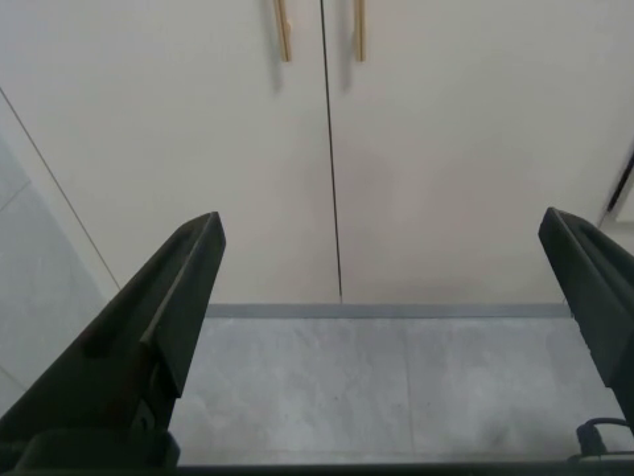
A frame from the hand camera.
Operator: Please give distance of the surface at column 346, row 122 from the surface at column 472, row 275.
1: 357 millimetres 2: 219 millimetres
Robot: 1
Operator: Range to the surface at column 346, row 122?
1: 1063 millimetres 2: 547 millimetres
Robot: 2
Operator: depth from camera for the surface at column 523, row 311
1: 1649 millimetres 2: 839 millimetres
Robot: 2
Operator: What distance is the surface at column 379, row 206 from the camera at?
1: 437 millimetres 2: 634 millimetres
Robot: 2
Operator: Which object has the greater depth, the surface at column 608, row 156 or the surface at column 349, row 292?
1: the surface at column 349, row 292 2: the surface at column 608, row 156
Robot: 1
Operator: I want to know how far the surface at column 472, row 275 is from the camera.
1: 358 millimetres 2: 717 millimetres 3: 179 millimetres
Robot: 2
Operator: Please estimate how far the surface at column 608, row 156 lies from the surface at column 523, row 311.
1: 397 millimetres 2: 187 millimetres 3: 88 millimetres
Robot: 1
